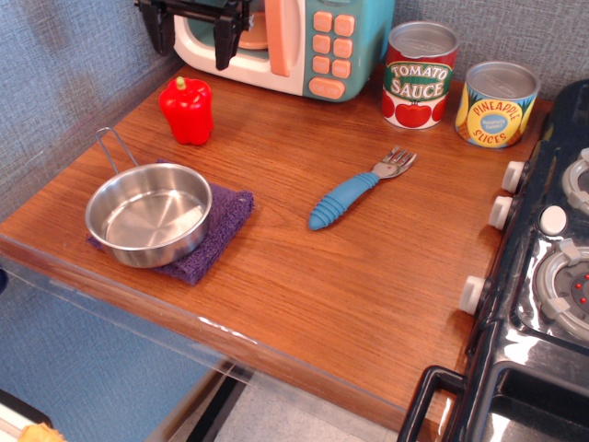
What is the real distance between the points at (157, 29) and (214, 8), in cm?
5.2
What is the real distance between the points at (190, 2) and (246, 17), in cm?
5.1
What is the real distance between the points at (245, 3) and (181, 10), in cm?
5.9
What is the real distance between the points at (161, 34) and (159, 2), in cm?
2.8
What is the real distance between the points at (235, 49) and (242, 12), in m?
0.046
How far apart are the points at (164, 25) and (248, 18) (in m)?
0.079
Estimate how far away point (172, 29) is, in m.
0.493
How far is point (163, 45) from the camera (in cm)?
48.4
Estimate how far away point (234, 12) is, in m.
0.444
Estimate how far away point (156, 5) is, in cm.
45.3
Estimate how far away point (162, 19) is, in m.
0.469
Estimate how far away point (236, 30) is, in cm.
45.7
